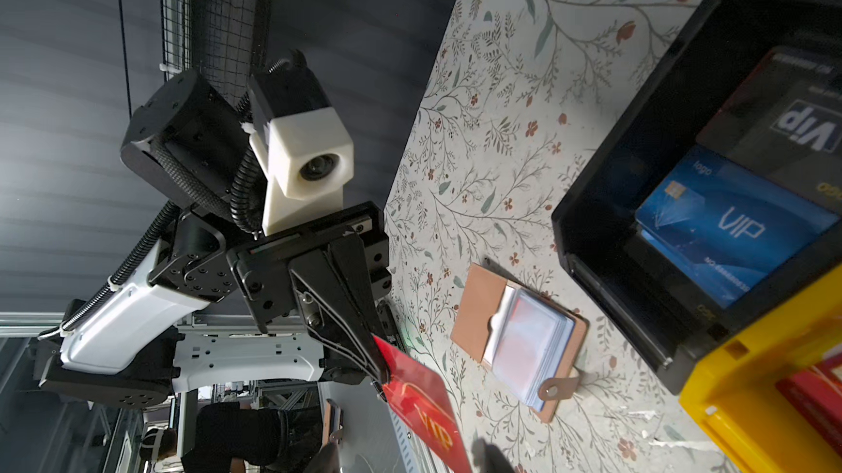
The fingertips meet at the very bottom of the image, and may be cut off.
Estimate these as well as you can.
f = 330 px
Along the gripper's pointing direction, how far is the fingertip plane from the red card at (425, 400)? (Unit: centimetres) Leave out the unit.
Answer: 4.6
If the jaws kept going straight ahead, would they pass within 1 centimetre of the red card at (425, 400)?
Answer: nope
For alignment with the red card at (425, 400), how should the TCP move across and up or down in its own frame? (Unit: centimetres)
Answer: right: 0.5, down: 2.3
